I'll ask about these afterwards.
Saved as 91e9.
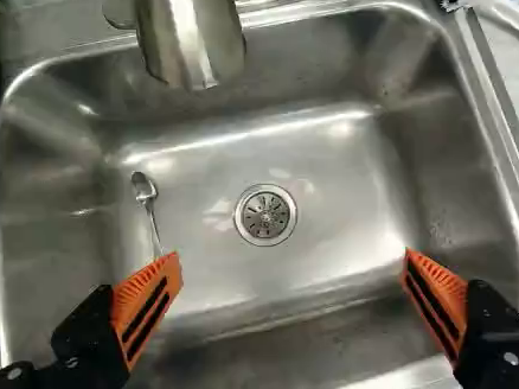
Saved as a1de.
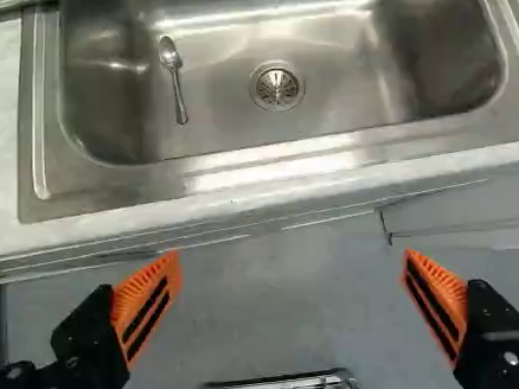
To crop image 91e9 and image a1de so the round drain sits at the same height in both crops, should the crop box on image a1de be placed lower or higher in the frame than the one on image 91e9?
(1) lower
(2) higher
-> (2)
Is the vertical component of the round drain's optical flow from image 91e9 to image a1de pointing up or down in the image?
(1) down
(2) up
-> (2)
